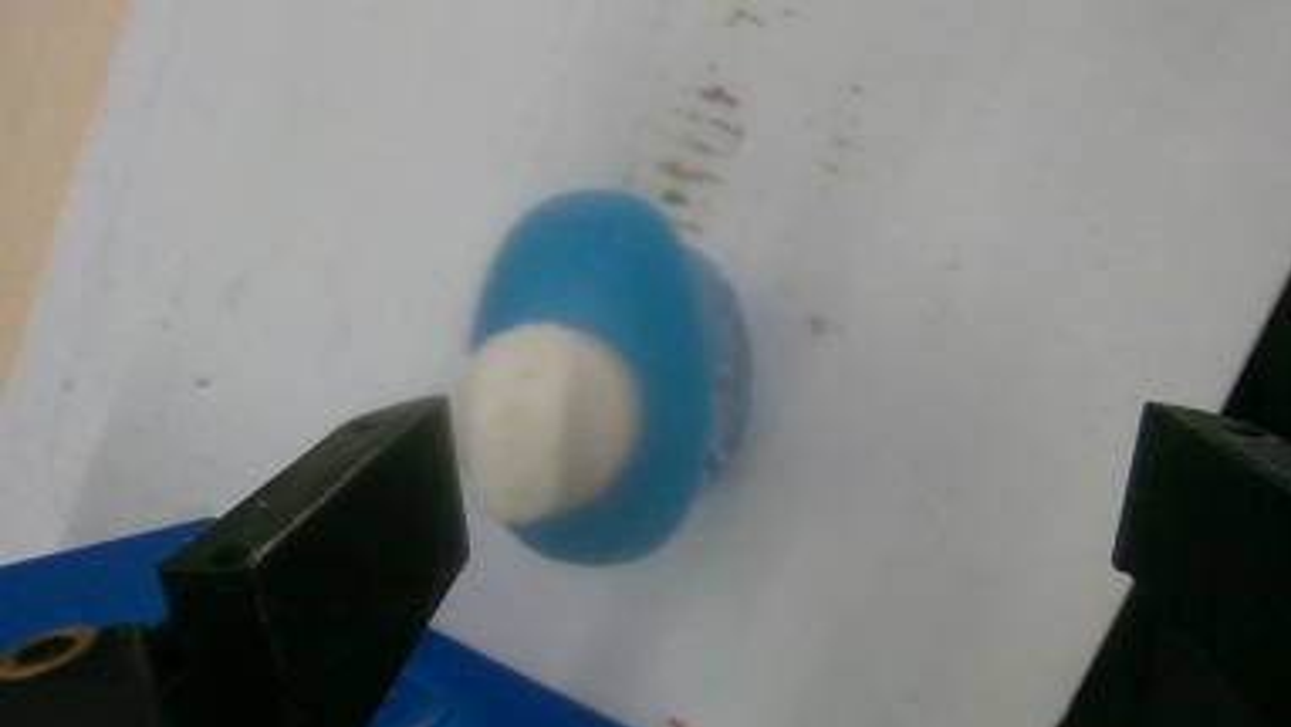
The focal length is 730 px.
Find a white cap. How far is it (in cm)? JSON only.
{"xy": [545, 420], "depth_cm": 11.9}
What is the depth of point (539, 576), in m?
0.326
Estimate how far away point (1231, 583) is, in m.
0.079
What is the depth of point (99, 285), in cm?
33.8
